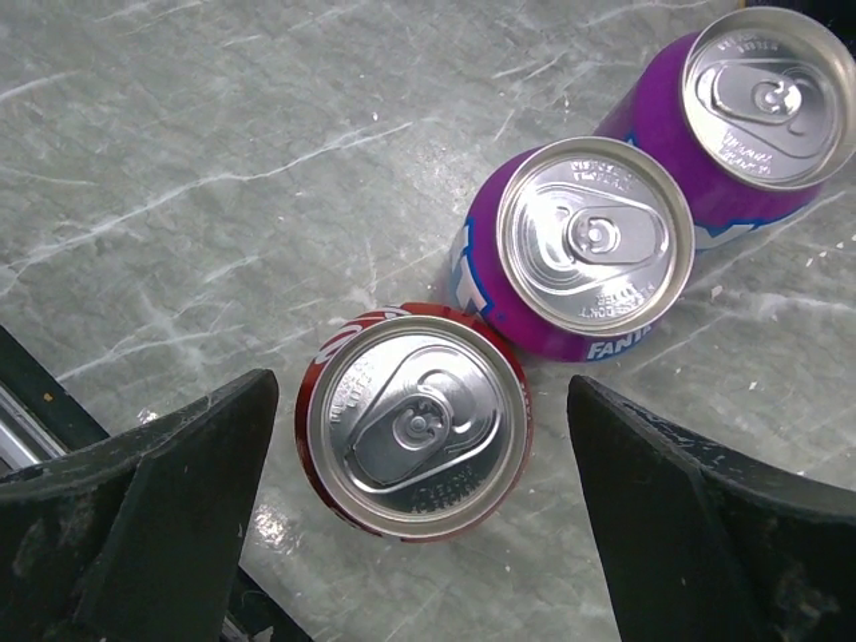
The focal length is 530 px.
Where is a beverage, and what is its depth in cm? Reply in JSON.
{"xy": [741, 107], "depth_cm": 14.1}
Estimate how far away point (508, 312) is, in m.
0.143
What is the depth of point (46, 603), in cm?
6.3
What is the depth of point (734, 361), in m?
0.253
